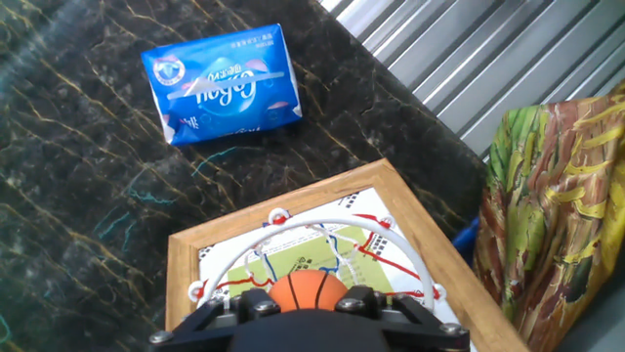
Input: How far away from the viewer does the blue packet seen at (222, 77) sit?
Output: 43 centimetres
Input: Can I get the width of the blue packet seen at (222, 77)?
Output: 10 centimetres
